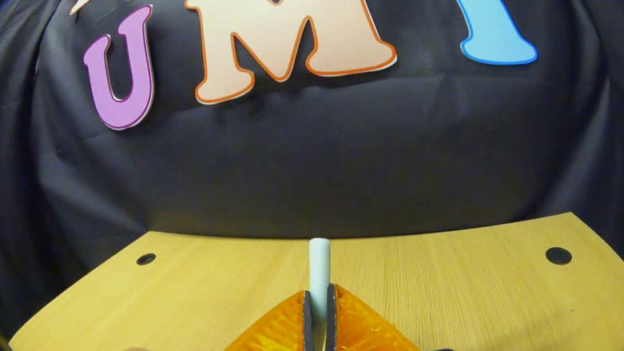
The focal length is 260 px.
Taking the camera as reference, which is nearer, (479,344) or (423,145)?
(479,344)

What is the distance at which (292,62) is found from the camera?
39.7 cm

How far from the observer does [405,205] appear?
0.441 meters

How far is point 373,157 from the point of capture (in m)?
0.424

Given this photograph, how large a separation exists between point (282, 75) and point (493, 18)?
41.2 centimetres

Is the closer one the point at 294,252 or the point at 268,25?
the point at 268,25

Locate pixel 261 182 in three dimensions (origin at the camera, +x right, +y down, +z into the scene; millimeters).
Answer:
(-96, 15, 484)

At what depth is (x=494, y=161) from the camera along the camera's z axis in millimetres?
374

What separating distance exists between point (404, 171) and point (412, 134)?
0.240ft

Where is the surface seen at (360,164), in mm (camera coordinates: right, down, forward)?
(83, -22, 432)

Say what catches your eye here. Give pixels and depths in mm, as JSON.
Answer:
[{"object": "toothbrush", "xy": [319, 267], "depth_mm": 140}, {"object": "desktop", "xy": [463, 319], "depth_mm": 231}, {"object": "black cloth wall", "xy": [319, 158], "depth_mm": 444}]

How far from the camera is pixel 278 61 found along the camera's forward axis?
1.314 ft

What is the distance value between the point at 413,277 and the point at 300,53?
0.446 metres

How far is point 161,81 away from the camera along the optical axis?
1.426 feet

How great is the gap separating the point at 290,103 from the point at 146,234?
1.940ft

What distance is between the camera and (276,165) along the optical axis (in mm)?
466

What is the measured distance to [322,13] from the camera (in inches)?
14.16

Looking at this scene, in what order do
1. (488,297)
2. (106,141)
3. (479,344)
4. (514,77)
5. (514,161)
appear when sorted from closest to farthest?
(479,344), (488,297), (514,77), (514,161), (106,141)
